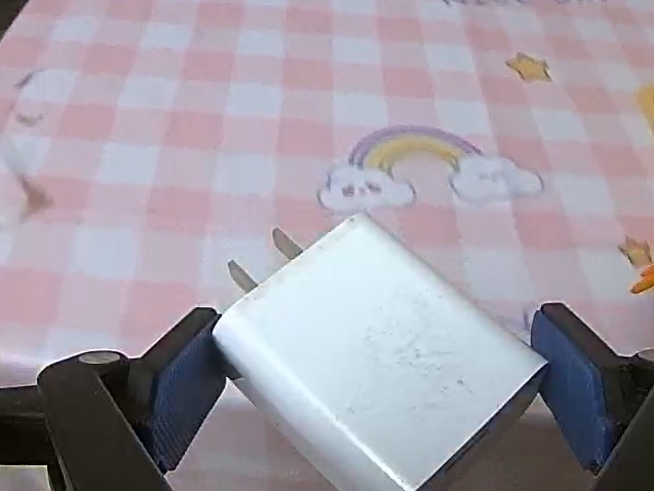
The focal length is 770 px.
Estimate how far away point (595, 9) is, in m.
0.519
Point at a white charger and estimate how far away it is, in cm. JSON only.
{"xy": [355, 347], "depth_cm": 13.3}
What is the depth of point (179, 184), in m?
0.328
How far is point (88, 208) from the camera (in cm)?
30.8
